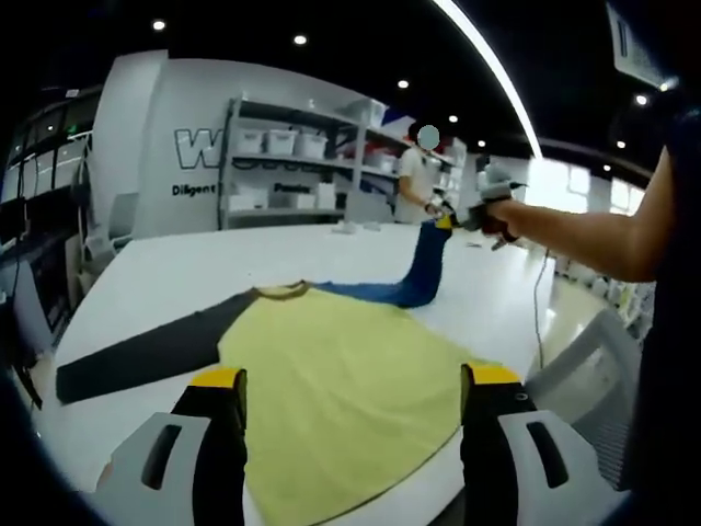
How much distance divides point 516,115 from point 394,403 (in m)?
5.027

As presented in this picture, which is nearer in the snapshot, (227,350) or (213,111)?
(227,350)

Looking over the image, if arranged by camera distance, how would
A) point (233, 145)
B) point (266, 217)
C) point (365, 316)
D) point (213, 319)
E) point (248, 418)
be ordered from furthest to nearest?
point (266, 217) → point (233, 145) → point (365, 316) → point (213, 319) → point (248, 418)

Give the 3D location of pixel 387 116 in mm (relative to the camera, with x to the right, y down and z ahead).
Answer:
(555, -2534, 3485)

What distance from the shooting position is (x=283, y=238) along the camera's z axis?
94.3 cm

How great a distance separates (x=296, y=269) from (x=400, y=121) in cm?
417.0

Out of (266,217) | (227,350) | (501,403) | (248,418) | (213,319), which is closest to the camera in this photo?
(501,403)

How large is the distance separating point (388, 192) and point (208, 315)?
12.773ft

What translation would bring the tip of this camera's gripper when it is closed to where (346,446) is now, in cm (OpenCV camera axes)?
(-0.6, 13.0, 5.1)

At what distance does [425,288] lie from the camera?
20.36 inches

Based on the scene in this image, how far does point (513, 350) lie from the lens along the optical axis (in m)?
0.334

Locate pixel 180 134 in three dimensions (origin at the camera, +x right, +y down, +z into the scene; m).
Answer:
(-1.888, -1.372, 1.686)

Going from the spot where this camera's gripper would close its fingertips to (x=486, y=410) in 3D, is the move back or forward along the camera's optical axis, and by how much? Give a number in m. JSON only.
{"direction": "back", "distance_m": 0.062}

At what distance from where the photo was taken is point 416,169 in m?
1.743

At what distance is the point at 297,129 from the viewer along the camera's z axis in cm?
260.4

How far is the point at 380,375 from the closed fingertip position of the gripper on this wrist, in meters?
0.190

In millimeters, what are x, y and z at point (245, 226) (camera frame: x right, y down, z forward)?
(-1270, -411, 2472)

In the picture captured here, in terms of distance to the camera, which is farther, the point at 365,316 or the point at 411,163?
the point at 411,163

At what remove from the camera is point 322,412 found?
0.214 metres

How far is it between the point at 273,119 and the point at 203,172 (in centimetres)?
103.4

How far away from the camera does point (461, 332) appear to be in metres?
0.394

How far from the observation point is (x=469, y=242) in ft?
4.403

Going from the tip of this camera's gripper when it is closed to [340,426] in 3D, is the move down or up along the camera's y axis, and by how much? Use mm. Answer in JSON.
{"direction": "down", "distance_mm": 122}

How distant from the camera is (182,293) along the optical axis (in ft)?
1.311

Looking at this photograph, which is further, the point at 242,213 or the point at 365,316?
the point at 242,213

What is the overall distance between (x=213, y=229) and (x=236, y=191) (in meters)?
0.617

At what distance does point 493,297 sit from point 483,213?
0.295m
